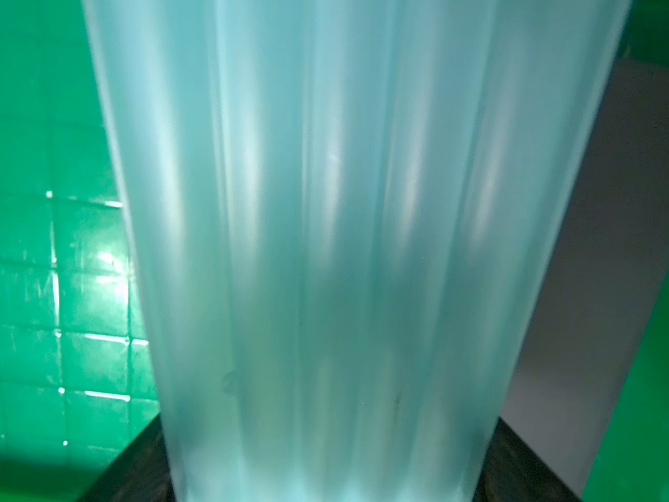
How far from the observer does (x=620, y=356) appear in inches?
5.76

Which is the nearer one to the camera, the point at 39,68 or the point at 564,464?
the point at 39,68

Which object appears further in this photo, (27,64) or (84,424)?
(84,424)

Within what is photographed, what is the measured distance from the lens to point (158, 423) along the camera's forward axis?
85 millimetres

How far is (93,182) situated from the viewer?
11.7cm

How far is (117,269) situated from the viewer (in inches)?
5.03

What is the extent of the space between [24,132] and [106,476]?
107 millimetres

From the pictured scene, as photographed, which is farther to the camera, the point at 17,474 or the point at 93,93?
the point at 17,474

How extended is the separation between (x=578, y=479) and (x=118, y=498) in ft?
0.59

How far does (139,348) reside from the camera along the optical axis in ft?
0.46

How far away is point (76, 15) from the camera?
0.328 ft

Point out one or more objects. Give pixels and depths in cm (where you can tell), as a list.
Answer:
- translucent blue pencil case [352, 189]
- dark case [623, 269]: 13.5 cm

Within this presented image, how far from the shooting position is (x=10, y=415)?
0.476ft

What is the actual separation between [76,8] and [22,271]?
9.0 cm

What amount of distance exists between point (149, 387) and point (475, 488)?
12.6 cm

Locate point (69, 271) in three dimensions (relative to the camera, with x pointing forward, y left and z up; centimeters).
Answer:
(12.6, 10.0, -0.7)

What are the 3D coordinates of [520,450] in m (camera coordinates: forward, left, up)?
(0.082, -0.040, -0.040)

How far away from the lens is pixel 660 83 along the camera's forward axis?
0.12m
